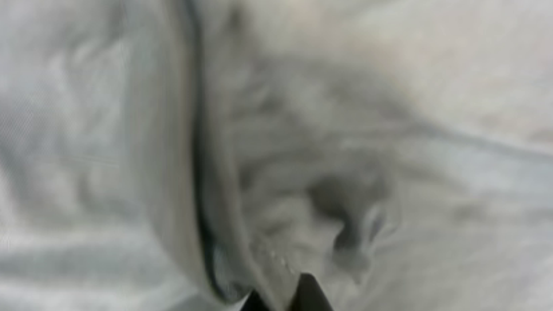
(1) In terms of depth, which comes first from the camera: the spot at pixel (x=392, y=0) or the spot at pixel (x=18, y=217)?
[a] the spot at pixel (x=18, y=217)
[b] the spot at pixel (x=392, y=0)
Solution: a
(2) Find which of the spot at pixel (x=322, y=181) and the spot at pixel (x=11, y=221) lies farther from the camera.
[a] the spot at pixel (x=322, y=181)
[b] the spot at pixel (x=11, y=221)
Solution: a
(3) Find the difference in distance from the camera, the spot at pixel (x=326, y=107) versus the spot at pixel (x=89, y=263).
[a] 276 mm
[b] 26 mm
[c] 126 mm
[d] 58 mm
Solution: b
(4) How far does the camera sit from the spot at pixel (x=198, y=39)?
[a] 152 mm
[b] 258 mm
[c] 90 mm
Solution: a
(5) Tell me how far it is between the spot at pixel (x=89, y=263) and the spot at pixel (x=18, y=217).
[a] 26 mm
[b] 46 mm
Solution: a
